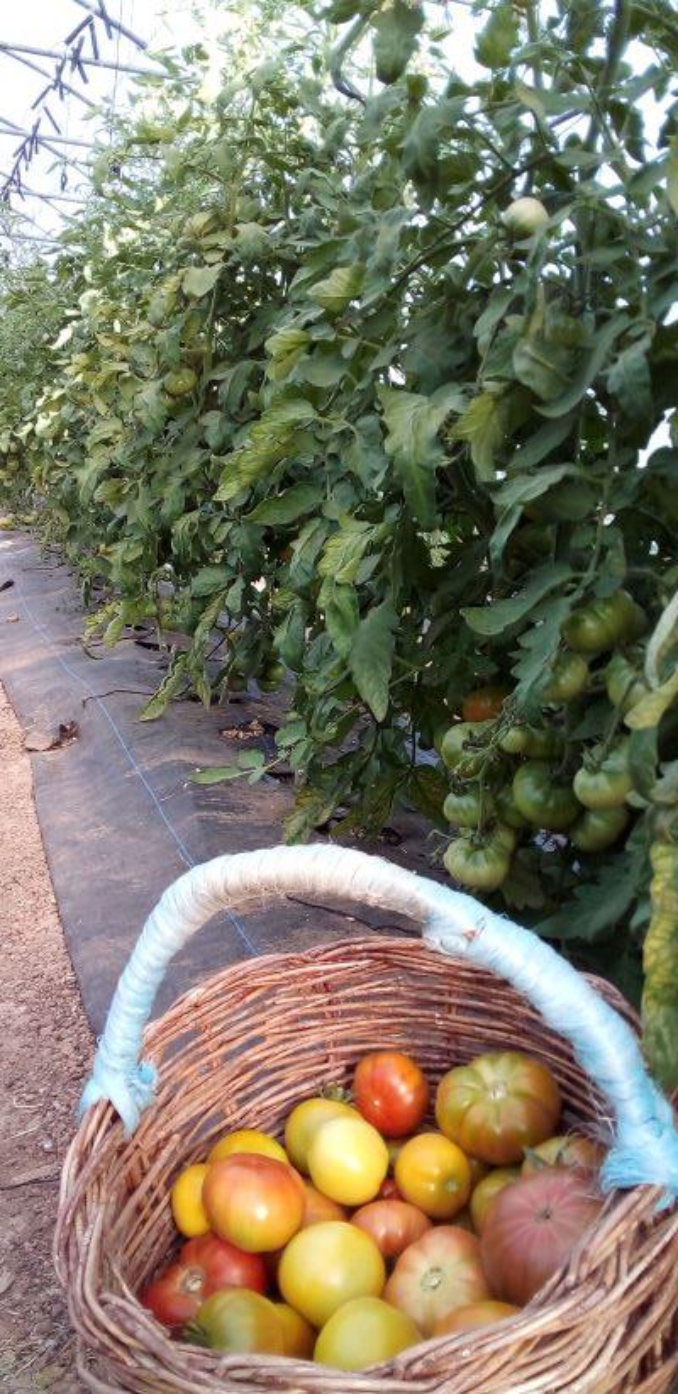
Less than 10 ft between the lens and the orange tomato near <434, 1176>? True or false?
Answer: True.
How distant is the yellow tomato near <348, 1160> from the tomato near <536, 1230> in feet?
Answer: Roughly 0.6 ft in a straight line.
I'm wondering how far the surface at <285, 1026> is from the orange tomato near <434, 1176>. Report lengths in feet.
Answer: Just about 0.6 ft.
In three-dimensional space, how far apart are the surface at <282, 1198> and the surface at <368, 1098> in feet?
Answer: 0.4 ft
Range to the tomato near <536, 1230> in feet?
Answer: 3.9 ft, roughly.
Is the yellow tomato near <348, 1160> less than 8.2 ft away from where the picture was taken? True or false?
Answer: True.
